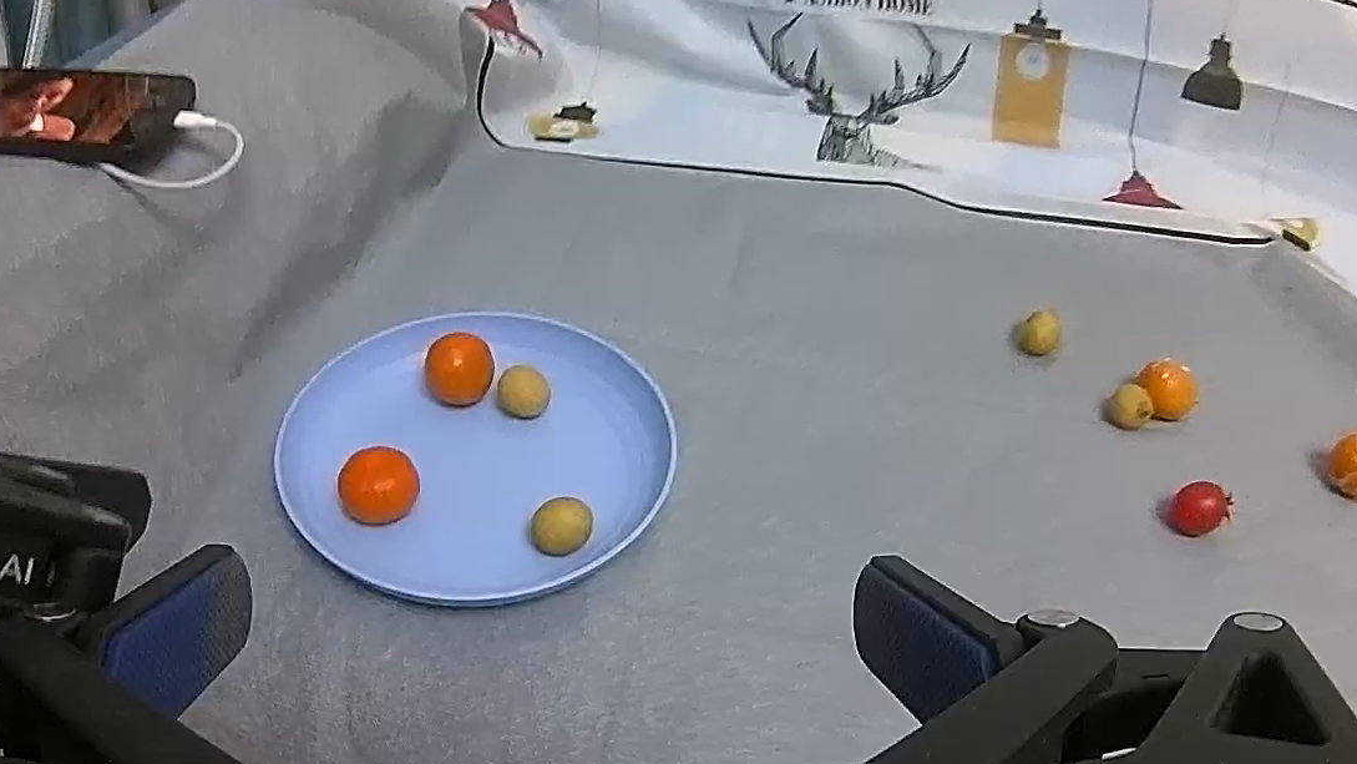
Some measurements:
If this photo were printed on clear film and viewed from the back, would the small yellow fruit seen at <1125, 410> be on the right or left of the orange seen at <378, 479>?
a: left b: right
Answer: a
Which half of a non-mirrored copy of this photo contains the small yellow fruit seen at <1125, 410>, right or left?
a: right b: left
Answer: a
